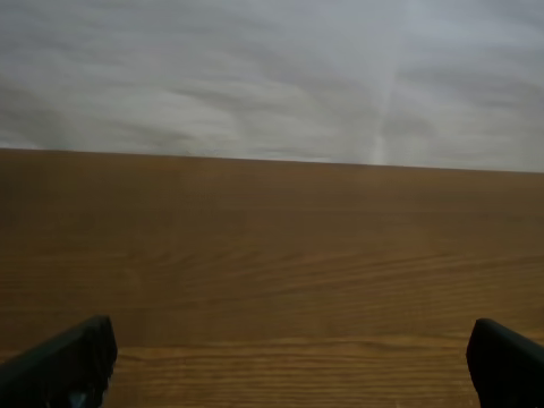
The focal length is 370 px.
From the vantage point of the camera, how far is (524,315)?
359mm

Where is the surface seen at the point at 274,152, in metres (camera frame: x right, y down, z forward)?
(0.006, -0.090, 0.648)

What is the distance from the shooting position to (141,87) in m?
0.574

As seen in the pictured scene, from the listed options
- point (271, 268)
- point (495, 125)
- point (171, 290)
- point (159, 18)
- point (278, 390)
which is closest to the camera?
point (278, 390)

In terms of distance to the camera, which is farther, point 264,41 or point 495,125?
point 495,125

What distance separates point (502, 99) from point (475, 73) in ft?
0.258

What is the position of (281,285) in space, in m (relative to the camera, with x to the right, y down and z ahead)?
(0.010, 0.082, 0.373)

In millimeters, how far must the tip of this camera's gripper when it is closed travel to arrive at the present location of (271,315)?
249

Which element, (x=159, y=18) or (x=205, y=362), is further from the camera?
(x=159, y=18)

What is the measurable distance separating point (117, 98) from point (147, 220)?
23.8 cm

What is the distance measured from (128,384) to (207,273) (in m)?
0.133

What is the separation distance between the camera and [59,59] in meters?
0.544

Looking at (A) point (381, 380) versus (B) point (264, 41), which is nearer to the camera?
(A) point (381, 380)

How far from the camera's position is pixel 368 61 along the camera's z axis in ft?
1.903

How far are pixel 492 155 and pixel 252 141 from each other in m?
0.461

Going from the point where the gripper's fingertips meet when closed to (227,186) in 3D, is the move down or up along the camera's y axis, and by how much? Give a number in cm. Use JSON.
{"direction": "up", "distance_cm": 6.2}

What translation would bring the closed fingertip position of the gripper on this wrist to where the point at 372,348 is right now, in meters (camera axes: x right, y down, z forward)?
(0.082, 0.088, 0.215)

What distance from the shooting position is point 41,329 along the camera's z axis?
306 millimetres

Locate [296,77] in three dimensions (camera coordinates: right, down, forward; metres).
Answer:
(0.040, -0.201, 0.585)

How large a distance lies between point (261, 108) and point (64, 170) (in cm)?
31.4

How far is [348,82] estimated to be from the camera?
594 mm

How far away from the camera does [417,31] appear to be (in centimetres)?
56.1

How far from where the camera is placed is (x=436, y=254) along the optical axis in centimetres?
44.1

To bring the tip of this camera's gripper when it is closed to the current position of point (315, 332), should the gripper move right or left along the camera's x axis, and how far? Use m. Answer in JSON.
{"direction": "right", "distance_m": 0.035}

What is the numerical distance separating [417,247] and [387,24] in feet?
1.131

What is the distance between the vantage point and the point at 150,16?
0.525 metres

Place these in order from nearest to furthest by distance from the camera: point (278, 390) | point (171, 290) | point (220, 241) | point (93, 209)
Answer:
point (278, 390) < point (171, 290) < point (220, 241) < point (93, 209)
